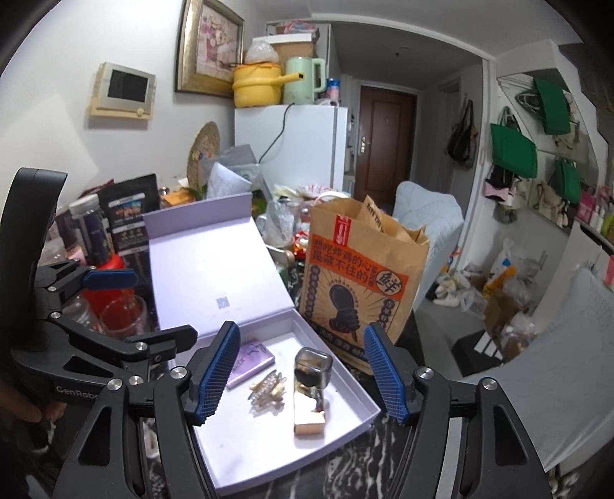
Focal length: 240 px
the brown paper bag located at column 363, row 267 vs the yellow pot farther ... yellow pot
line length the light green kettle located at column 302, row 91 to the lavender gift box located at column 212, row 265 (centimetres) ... 88.4
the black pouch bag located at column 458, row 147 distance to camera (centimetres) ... 153.2
